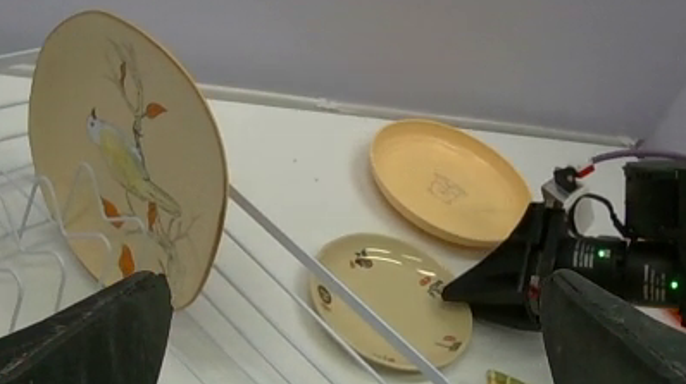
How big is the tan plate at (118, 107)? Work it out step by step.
Real span ≈ 20.0 cm
Edges: (68, 20), (194, 297)
Span in pixels = √((194 - 68)² + (297 - 20)²) = 304 px
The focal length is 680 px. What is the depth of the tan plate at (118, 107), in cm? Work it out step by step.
Depth = focal length × real span / span in pixels = 680 × 20.0 / 304 = 44.7 cm
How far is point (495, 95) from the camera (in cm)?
91.8
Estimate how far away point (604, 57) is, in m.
0.923
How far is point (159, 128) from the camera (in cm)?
43.1
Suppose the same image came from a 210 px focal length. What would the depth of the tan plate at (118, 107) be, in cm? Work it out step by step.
Depth = focal length × real span / span in pixels = 210 × 20.0 / 304 = 13.8 cm
